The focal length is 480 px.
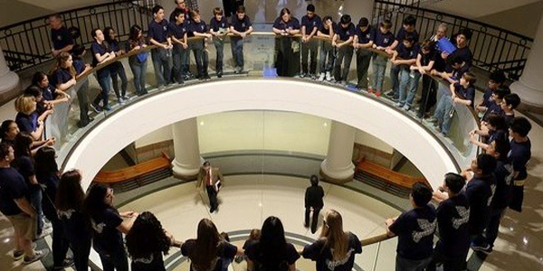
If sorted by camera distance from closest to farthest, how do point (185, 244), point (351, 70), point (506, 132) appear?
point (185, 244) → point (506, 132) → point (351, 70)

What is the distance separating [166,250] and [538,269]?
4173mm

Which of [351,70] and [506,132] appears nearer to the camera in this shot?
[506,132]

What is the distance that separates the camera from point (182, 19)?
8664 millimetres

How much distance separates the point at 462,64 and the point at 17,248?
6.34m

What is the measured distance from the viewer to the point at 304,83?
9961 mm

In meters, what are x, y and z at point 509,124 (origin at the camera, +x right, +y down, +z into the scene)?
(2.83, -0.13, 5.72)

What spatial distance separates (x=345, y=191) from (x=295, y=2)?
19.1ft

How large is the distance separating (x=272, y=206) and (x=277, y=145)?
249 cm

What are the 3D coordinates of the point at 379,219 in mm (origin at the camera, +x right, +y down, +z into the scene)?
(2800, 2168, 12484)

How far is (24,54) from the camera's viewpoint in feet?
32.9

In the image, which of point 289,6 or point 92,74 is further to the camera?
point 289,6

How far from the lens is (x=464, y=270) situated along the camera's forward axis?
510 centimetres

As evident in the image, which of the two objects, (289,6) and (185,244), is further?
(289,6)

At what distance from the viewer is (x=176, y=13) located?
8703 millimetres

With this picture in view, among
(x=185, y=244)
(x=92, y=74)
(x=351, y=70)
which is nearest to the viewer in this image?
(x=185, y=244)

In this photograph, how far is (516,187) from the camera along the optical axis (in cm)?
551

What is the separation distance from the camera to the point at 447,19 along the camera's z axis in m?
11.8

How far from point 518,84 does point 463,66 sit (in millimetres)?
2179

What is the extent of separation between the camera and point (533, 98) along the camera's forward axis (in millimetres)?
8430

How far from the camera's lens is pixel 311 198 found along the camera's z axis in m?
10.0

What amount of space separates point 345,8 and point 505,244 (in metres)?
6.92

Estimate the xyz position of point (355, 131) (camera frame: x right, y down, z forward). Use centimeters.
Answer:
(230, -11, 1324)
